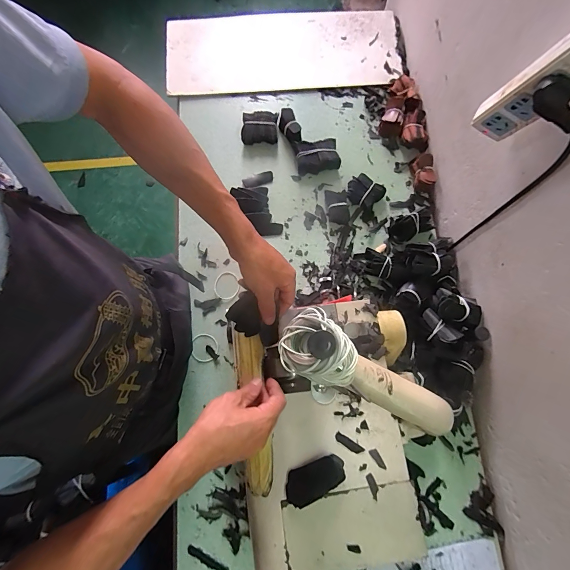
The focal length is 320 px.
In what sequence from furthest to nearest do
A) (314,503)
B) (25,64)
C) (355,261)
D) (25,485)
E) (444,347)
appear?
(355,261), (444,347), (314,503), (25,485), (25,64)

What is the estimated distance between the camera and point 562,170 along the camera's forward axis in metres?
0.380

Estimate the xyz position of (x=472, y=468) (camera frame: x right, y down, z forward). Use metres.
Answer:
(0.331, 0.324, 0.558)

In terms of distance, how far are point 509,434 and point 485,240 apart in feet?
1.038

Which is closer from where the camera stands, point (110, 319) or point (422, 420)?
point (110, 319)

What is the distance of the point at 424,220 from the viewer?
63.0 cm

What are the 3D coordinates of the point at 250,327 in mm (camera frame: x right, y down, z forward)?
(-49, 61, 448)

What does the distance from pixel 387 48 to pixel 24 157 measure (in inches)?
32.77

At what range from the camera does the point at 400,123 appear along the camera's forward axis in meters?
0.689

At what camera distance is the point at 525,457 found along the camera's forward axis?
18.73 inches

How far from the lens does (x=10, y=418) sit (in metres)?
0.212

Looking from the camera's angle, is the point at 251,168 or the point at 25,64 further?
the point at 251,168

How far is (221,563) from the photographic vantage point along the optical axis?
511 mm

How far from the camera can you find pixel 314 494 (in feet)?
1.352

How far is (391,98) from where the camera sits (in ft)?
2.325

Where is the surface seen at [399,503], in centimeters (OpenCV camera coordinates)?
(15.1, 28.8, 41.7)

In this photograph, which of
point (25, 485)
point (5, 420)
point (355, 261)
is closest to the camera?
point (5, 420)

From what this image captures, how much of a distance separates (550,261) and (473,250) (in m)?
0.162

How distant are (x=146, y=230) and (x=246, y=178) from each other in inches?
37.09

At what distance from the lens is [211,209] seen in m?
0.389

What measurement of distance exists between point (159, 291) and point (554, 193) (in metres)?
0.552

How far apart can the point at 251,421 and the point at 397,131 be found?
665 mm

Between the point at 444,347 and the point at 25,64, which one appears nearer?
the point at 25,64
